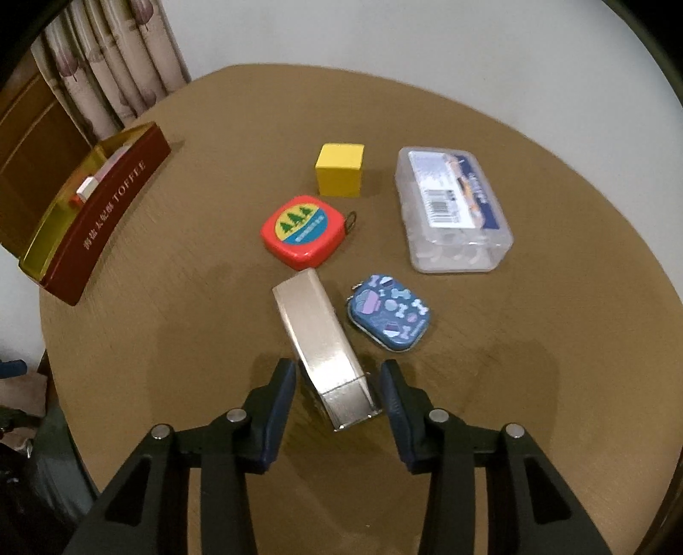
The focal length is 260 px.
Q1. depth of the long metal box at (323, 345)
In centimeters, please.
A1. 12.7cm

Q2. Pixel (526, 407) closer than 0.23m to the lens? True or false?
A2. True

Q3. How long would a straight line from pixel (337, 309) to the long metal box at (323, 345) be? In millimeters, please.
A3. 32mm

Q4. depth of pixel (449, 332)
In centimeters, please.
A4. 14.2cm

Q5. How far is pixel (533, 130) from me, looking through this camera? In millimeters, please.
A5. 221mm

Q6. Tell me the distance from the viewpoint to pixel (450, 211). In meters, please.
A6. 0.136m

